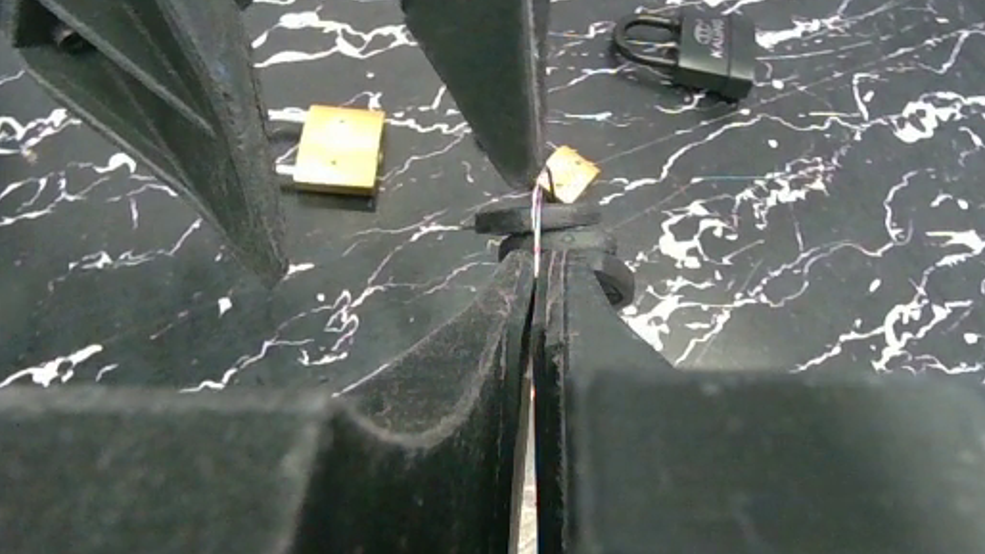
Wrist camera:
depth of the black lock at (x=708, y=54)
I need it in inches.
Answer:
18.0 in.
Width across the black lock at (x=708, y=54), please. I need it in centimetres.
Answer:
4.6 cm.
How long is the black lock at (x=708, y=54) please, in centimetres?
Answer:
8.5 cm.
